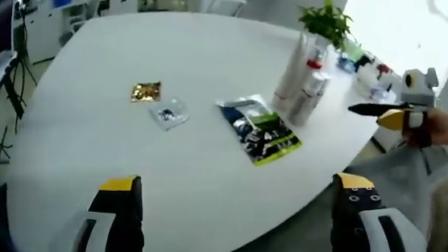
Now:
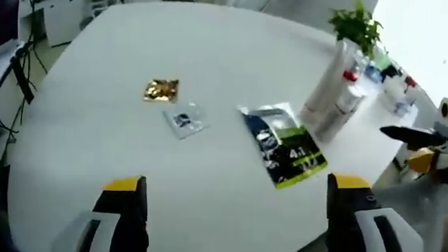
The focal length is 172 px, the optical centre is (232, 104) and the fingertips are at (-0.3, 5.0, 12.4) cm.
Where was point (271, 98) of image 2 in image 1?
[245, 91]
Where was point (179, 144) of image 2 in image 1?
[164, 135]
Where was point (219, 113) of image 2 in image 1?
[199, 107]
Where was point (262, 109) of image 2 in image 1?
[236, 101]
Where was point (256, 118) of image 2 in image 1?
[232, 109]
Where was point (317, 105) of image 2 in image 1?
[286, 93]
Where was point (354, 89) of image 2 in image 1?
[318, 75]
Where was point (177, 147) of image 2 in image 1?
[163, 138]
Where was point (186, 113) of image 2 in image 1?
[169, 109]
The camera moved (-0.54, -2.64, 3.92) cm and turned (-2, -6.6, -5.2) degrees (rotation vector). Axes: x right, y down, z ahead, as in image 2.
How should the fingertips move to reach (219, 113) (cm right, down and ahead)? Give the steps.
Match in image 1: (199, 107)
Lens distortion: small
Without the rotation = (199, 107) rotated by (2, 6.6, 5.2) degrees = (219, 99)
Shift in y = 99 − 113 = -14 px
Pixels from centre = 99 − 104 = -5 px
Depth = (focal length × move down − pixels from centre × move ahead) / shift = (172 × (-2.64) − (-5) × 3.92) / (-14) = (-454.08 − (-19.6)) / (-14) = -434.48 / (-14) = 31.0 cm
Right of the camera = (x − centre x) × depth / focal length = (219 − 232) × 31.0 / 172 = -2.3 cm
Down from the camera = (y − centre y) × depth / focal length = (113 − 104) × 31.0 / 172 = 1.6 cm
From the fingertips = (right, down, depth) − fingertips = (-2.3, 1.6, 31.0) − (-0.3, 5.0, 12.4) = (-2.0, -3.4, 18.6) cm
Is that point where the fingertips would close? no
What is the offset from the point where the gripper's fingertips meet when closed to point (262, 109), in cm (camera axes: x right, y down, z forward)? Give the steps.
Match in image 1: (236, 101)
Lens distortion: small
Without the rotation = (236, 101) rotated by (2, 6.6, 5.2) degrees = (256, 96)
Shift in y = 96 − 109 = -13 px
Pixels from centre = 96 − 104 = -8 px
Depth = (focal length × move down − pixels from centre × move ahead) / shift = (172 × (-2.64) − (-8) × 3.92) / (-13) = (-454.08 − (-31.36)) / (-13) = -422.72 / (-13) = 32.5 cm
Right of the camera = (x − centre x) × depth / focal length = (262 − 232) × 32.5 / 172 = 5.7 cm
Down from the camera = (y − centre y) × depth / focal length = (109 − 104) × 32.5 / 172 = 0.9 cm
From the fingertips = (right, down, depth) − fingertips = (5.7, 0.9, 32.5) − (-0.3, 5.0, 12.4) = (6.0, -4.1, 20.1) cm
Is that point where the fingertips would close? no
